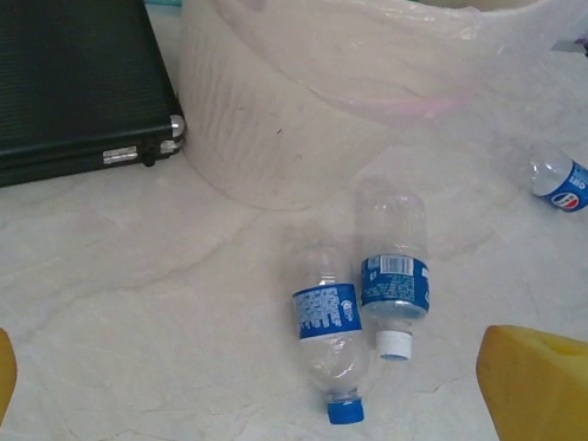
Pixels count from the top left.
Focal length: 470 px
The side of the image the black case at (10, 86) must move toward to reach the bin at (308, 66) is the right.
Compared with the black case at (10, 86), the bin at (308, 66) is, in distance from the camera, closer.
